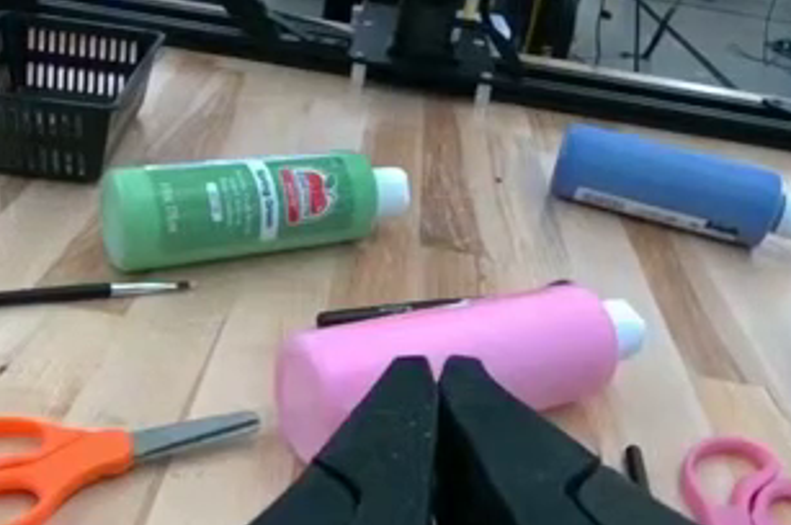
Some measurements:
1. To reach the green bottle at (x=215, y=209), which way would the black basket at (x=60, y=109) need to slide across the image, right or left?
right
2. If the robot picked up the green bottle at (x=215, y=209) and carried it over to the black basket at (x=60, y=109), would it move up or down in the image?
up
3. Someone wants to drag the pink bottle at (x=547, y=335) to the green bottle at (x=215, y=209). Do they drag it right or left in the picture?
left
